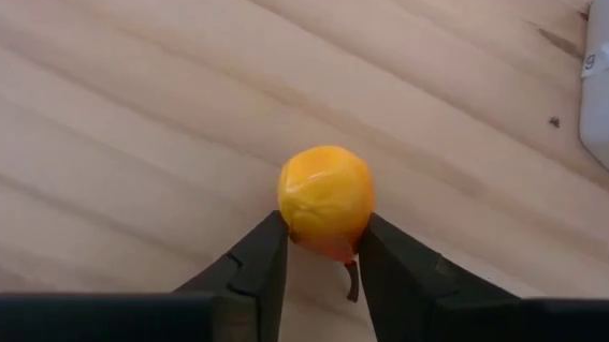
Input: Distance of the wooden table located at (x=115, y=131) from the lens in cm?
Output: Looking through the camera, the wooden table located at (x=115, y=131) is about 11.5 cm away.
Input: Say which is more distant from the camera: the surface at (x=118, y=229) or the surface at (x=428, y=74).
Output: Between the surface at (x=118, y=229) and the surface at (x=428, y=74), the one lying at greater depth is the surface at (x=428, y=74).
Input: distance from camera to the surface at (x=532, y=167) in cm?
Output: The scene depth at the surface at (x=532, y=167) is 14.0 cm.
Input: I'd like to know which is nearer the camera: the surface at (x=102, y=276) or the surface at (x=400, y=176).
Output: Depth-wise, of the surface at (x=102, y=276) and the surface at (x=400, y=176), the nearer is the surface at (x=102, y=276).
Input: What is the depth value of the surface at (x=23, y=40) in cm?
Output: From the viewpoint of this photo, the surface at (x=23, y=40) is 11.4 cm away.
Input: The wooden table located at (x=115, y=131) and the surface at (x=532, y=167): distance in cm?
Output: The actual distance between the wooden table located at (x=115, y=131) and the surface at (x=532, y=167) is close to 15.7 cm.
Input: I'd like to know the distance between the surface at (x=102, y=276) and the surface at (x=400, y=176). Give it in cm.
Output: The direct distance between the surface at (x=102, y=276) and the surface at (x=400, y=176) works out to 10.6 cm.
